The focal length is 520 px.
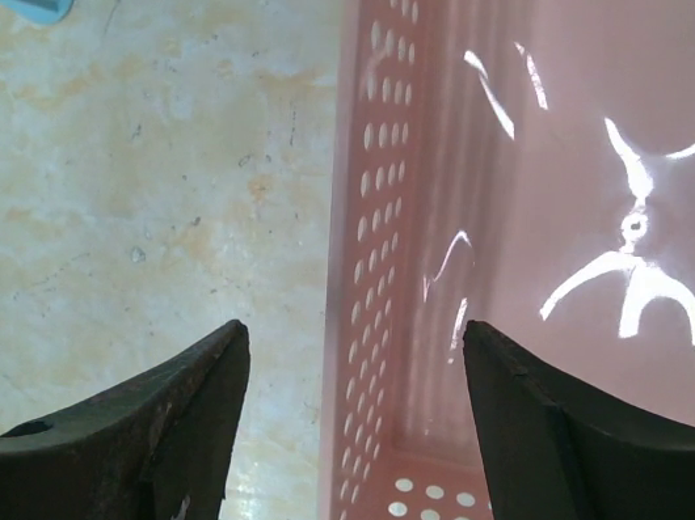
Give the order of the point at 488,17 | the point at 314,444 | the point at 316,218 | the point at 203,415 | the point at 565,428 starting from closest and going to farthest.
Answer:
the point at 565,428 < the point at 203,415 < the point at 488,17 < the point at 316,218 < the point at 314,444

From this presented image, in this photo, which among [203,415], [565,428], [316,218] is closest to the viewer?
[565,428]

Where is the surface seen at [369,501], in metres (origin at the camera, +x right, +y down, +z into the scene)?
(0.010, 0.110, 0.232)

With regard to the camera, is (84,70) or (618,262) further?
(84,70)

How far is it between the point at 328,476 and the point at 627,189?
163 millimetres

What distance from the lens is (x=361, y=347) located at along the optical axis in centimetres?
18.5

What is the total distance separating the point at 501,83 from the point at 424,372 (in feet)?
0.453

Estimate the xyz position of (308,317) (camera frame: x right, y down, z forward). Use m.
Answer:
(-0.019, 0.029, 0.263)

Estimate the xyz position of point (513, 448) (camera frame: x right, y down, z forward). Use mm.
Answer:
(34, 38, 102)

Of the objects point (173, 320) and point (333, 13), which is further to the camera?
point (173, 320)

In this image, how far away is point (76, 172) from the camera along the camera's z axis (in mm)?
281

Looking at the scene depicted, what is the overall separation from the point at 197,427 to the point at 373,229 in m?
0.098

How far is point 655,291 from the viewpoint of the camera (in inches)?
8.32

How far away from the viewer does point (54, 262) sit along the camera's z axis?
0.302m

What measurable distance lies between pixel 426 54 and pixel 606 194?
9.5 cm

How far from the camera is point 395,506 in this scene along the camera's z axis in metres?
0.239

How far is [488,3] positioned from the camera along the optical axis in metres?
0.203

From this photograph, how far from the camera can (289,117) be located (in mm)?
239

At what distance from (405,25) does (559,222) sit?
0.103 m

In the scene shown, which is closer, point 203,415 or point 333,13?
point 203,415

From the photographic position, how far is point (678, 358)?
21.5 centimetres

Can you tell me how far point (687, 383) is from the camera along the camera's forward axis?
0.217 m

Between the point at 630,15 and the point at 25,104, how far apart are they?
29.4 centimetres
